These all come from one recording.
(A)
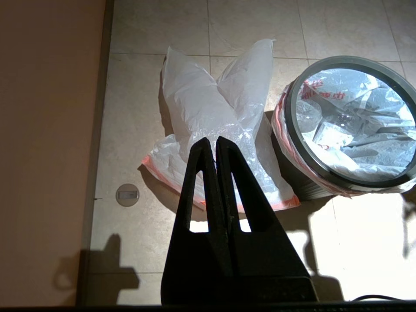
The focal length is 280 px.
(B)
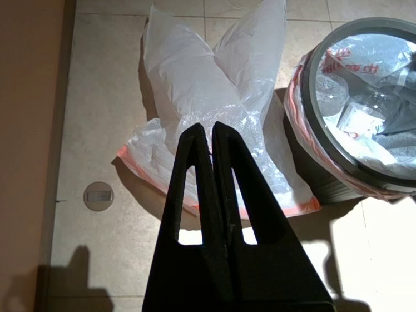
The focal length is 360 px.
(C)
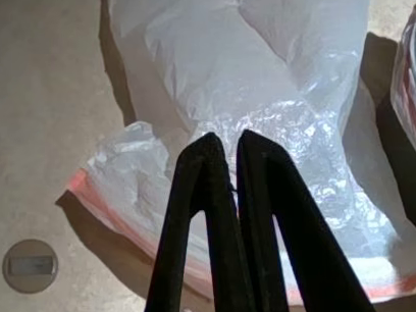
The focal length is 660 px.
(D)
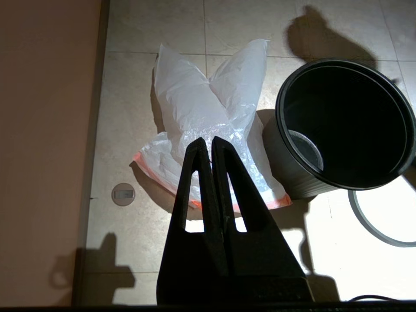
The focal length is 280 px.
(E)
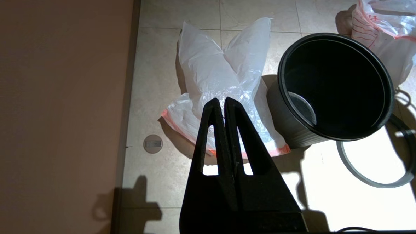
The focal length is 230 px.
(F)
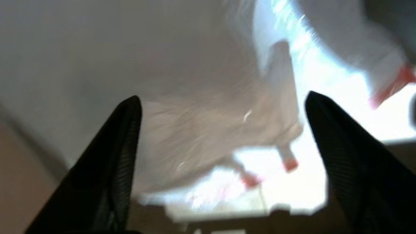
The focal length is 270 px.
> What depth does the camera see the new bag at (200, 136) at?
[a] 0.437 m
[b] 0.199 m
a
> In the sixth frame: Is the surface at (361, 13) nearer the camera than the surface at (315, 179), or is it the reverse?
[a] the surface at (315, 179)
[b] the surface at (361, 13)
b
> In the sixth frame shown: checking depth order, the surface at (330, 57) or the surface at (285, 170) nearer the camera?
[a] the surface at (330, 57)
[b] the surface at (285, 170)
a
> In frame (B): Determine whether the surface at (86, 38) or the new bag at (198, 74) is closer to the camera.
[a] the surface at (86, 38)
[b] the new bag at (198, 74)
b
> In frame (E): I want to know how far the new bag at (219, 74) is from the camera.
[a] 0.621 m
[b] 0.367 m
a
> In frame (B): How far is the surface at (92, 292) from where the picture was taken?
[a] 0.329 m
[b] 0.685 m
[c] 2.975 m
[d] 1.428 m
b
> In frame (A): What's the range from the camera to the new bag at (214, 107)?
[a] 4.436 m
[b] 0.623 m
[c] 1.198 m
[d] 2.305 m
b
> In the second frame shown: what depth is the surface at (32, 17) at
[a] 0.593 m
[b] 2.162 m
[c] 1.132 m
a
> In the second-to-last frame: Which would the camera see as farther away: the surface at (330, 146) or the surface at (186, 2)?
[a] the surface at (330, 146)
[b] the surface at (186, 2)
b
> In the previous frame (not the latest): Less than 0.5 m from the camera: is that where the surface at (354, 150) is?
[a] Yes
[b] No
b
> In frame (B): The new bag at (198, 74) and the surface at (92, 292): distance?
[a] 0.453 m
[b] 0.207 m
a
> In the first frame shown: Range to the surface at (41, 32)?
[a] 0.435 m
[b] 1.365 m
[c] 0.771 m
a
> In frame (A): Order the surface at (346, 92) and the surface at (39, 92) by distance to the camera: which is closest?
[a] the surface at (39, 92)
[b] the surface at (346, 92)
a
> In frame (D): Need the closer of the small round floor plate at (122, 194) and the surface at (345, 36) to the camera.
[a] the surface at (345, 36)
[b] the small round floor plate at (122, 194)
b
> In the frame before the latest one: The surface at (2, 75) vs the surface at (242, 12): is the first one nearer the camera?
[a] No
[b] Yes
b
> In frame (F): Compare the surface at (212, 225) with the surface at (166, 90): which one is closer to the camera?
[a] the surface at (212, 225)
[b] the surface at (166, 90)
b
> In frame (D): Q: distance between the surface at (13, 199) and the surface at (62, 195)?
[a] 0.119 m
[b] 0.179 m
b
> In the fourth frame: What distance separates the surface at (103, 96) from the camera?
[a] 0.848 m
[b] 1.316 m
a
